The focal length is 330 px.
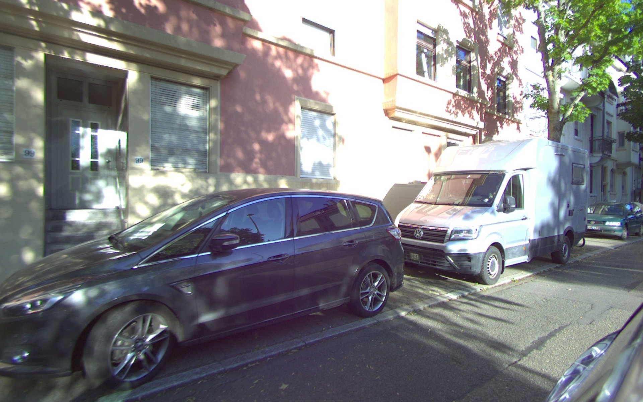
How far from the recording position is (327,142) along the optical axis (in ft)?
29.6

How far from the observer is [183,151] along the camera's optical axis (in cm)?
681

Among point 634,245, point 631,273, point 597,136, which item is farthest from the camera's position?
point 597,136

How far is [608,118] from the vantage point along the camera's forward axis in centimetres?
2336

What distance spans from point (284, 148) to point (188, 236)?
5305mm

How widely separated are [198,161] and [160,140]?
830mm

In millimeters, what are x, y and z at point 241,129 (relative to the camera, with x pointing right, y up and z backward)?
(-1695, 1461, -7411)

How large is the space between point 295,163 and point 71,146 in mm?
4908

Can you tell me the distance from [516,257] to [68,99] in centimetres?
991

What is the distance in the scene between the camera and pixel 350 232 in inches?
165

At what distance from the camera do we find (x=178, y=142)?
6758mm

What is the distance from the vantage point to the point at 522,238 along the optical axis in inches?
272

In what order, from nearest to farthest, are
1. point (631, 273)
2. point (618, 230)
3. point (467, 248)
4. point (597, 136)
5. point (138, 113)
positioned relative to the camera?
point (467, 248)
point (138, 113)
point (631, 273)
point (618, 230)
point (597, 136)

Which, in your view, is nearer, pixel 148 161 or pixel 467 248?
pixel 467 248

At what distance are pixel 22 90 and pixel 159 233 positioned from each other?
4353mm

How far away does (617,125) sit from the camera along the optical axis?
990 inches

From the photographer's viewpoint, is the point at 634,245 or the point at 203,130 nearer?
the point at 203,130

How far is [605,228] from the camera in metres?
13.0

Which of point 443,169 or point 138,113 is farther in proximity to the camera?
point 443,169

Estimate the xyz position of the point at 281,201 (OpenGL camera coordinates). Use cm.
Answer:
(-42, -5, -390)

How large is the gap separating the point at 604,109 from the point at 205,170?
2806 cm

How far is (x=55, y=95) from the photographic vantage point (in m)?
7.09

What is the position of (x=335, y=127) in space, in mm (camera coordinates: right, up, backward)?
(494, 1846, -9102)
